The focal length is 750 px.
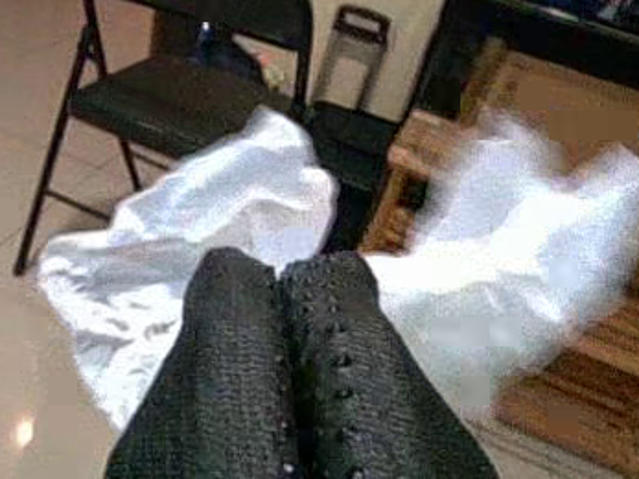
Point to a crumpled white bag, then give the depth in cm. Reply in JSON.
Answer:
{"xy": [225, 218], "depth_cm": 13.7}

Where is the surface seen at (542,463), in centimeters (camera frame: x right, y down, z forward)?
(35.3, 35.8, 126.9)

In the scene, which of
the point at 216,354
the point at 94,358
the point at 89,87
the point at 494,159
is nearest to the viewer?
the point at 216,354

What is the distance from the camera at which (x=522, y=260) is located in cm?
14.1

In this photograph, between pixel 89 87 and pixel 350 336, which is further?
pixel 89 87

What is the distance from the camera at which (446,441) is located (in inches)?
2.60

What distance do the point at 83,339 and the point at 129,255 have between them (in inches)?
0.67

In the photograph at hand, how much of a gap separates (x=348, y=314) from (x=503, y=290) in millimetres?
67

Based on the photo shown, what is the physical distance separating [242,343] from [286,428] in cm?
1.1

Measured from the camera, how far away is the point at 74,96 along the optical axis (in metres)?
1.169

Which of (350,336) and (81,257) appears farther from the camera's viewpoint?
(81,257)

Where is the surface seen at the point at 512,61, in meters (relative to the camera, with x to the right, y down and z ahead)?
(0.303, -0.283, 1.229)

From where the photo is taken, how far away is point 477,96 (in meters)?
1.302

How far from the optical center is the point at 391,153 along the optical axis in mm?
1099

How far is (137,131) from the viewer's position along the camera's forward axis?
1134 mm

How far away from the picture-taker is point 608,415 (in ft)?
4.328

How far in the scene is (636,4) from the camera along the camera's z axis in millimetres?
1239
